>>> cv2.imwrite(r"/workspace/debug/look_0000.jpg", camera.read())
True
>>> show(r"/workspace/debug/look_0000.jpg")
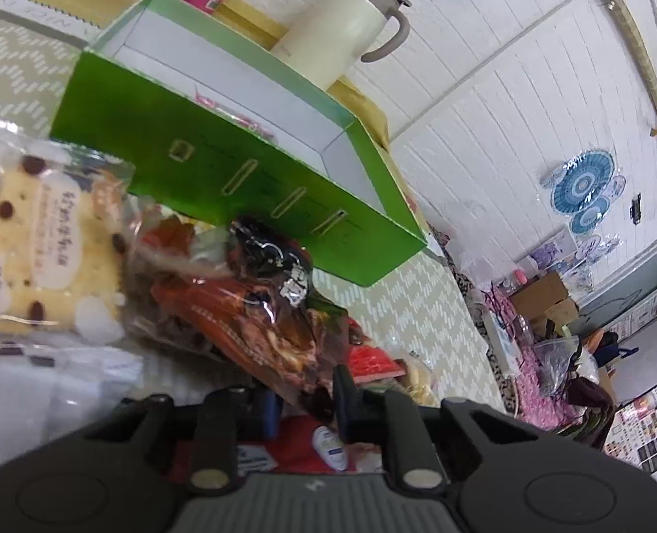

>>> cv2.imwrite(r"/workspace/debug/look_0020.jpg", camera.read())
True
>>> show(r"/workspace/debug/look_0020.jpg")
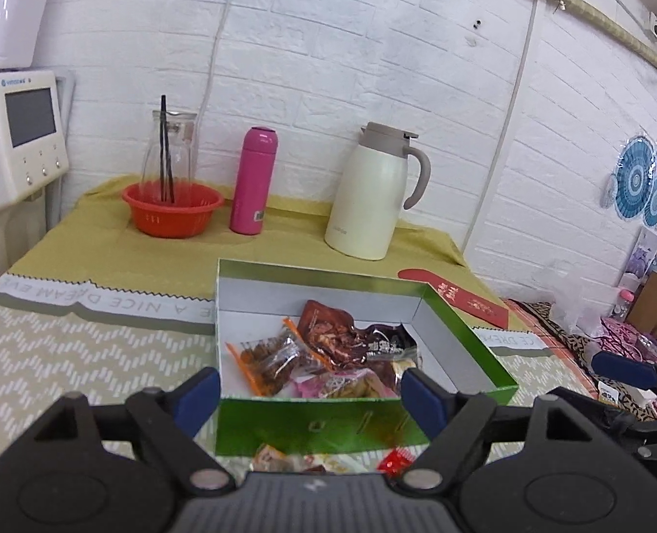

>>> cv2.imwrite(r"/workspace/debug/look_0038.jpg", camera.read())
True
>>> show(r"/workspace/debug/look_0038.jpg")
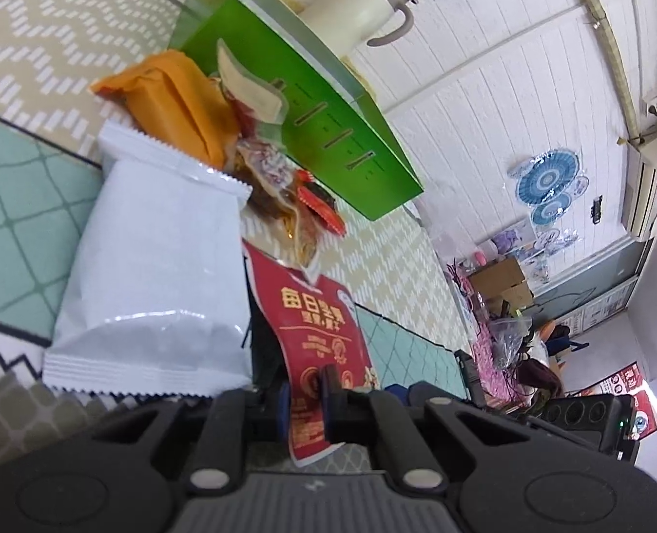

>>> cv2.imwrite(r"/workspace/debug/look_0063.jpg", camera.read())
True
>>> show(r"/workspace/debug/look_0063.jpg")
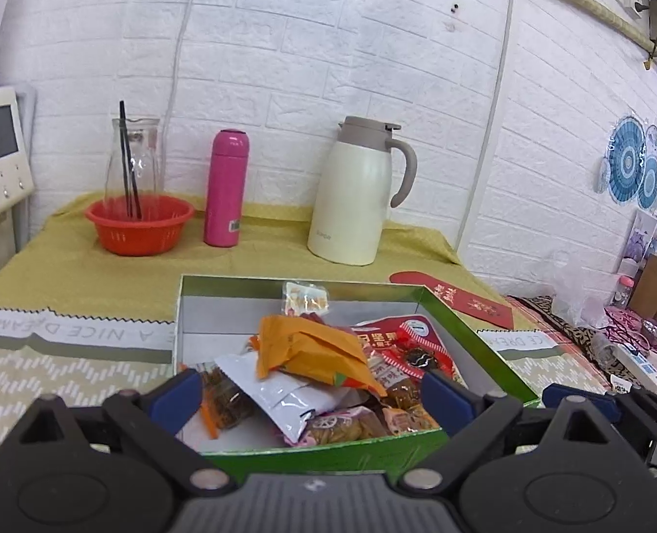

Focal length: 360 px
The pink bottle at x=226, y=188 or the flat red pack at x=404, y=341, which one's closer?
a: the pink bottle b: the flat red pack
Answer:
b
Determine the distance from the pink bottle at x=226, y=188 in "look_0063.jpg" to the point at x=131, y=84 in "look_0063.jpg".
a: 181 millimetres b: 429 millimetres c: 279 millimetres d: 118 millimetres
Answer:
c
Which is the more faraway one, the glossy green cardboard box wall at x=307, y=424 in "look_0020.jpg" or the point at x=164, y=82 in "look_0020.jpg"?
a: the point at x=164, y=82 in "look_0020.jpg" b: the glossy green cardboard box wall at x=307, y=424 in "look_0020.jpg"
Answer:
a
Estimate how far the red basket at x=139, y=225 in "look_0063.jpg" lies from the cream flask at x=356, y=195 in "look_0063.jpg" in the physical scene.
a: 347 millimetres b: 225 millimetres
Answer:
a
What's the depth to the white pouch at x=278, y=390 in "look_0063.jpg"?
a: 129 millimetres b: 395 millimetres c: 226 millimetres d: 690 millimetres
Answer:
c
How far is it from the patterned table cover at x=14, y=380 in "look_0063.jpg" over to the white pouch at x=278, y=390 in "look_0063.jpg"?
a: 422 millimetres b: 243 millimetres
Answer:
b
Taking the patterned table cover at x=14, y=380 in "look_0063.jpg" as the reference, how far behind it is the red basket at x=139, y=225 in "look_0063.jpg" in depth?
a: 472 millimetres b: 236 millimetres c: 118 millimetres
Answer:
b
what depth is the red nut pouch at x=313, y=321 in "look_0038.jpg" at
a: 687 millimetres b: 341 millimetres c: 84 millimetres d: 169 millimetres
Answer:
d
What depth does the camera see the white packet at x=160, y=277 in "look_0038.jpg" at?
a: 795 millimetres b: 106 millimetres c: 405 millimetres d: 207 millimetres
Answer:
b
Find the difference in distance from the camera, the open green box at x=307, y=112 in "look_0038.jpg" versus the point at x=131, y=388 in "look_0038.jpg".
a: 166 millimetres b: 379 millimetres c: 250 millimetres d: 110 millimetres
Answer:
a
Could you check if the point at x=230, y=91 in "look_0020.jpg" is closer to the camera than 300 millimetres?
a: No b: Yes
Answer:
a
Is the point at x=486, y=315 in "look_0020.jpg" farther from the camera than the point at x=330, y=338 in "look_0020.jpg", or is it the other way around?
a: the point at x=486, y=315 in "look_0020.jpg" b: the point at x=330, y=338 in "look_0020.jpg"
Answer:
a
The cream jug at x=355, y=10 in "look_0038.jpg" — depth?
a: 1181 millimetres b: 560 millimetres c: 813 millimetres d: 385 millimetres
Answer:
b
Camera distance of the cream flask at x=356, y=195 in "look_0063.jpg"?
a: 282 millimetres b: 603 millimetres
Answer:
b
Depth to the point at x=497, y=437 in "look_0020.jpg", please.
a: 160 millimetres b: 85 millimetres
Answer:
b
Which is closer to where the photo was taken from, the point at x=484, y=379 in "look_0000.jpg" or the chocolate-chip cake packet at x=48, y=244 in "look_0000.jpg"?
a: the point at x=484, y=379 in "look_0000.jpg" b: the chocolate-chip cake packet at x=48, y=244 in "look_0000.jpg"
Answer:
b
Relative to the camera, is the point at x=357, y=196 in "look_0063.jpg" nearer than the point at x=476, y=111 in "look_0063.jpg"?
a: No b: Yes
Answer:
b
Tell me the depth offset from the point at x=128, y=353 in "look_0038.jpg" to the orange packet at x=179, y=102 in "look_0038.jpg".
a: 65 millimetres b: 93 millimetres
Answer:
a
